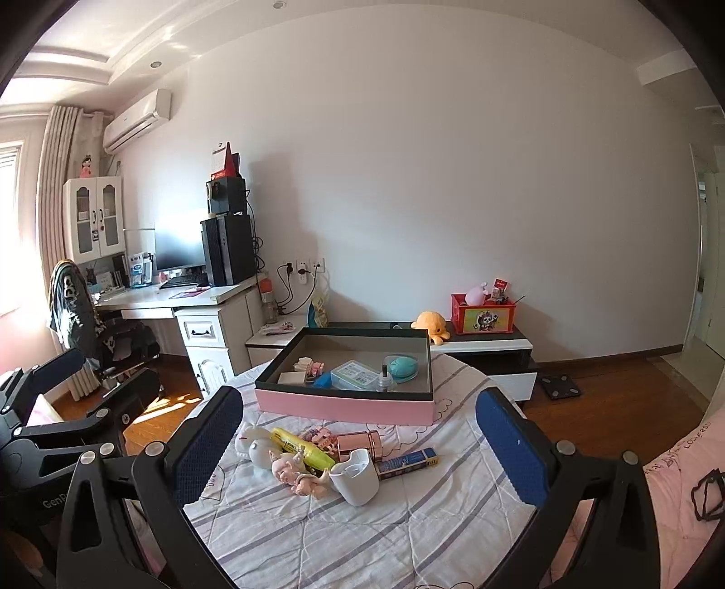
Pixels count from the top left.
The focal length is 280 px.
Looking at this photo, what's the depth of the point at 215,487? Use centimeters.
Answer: That's 27.0cm.
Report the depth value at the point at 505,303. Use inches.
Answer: That's 54.2in.
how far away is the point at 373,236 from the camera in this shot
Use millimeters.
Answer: That's 1526mm.
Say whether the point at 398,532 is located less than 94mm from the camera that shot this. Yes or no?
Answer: no
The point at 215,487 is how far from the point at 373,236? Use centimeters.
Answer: Just about 143.4cm.
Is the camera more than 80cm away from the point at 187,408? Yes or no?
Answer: yes
